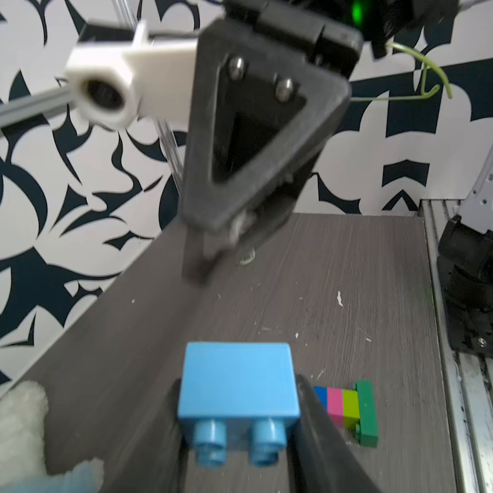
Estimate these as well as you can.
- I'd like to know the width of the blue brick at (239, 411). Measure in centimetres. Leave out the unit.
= 3.1
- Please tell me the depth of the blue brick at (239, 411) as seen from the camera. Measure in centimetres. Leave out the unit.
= 6.9
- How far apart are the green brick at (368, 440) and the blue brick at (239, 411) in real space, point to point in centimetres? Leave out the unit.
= 36.1
